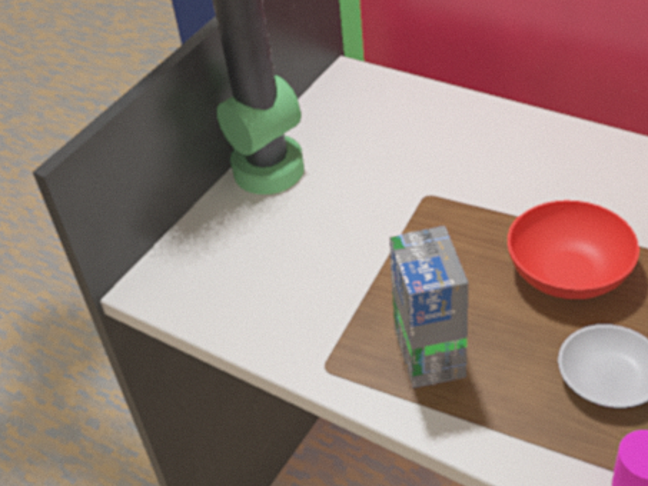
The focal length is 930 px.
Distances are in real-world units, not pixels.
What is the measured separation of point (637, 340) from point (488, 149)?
1.302 ft

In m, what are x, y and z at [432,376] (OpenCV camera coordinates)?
(0.123, 0.151, 1.061)

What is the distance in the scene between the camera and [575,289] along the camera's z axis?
1.086 m

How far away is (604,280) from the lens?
1148 millimetres

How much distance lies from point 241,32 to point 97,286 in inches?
14.74

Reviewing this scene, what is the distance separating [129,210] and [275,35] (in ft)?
1.181

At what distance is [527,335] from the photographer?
111.0cm

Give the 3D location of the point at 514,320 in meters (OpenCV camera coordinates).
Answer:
(0.227, 0.093, 1.126)

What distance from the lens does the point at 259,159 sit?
1309 mm

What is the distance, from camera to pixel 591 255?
118.4 centimetres

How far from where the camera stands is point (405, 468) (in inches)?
74.56

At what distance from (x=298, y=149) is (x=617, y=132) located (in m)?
0.459

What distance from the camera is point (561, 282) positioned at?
1158 mm

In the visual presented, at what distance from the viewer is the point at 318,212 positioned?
1.295 metres
